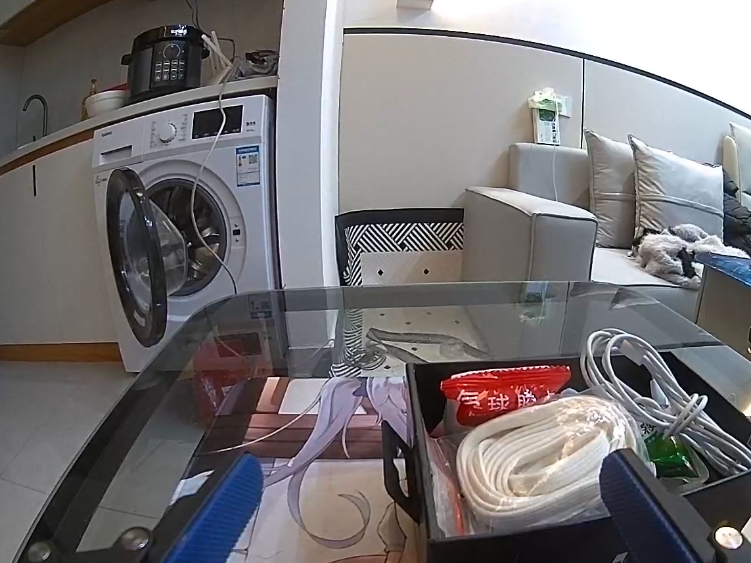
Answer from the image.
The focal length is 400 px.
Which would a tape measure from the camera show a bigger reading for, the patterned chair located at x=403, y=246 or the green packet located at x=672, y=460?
The patterned chair.
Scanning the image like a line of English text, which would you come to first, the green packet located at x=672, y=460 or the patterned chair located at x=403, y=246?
The patterned chair.
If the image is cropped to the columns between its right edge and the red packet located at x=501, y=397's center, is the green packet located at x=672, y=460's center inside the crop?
Yes.
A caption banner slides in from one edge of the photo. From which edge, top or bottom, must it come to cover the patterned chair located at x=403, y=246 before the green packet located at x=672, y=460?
Top.
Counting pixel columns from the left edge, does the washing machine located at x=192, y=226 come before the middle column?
Yes.
